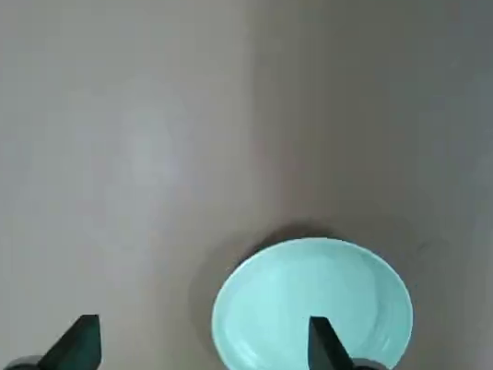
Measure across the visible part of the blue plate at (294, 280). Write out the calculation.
Physical span: about 19.0 cm
Edge pixels: (218, 351), (401, 280)
Span in pixels = sqrt((401 - 218)^2 + (351 - 280)^2) = 196 px
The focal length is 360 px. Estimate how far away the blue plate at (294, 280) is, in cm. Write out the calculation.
Distance = focal length * physical span / span in pixels = 360 * 19.0 / 196 = 34.9 cm
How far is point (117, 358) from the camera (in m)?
0.408
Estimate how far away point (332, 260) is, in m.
0.343
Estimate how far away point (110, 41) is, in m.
0.298
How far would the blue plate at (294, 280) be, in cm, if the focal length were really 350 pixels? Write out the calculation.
Distance = focal length * physical span / span in pixels = 350 * 19.0 / 196 = 33.9 cm
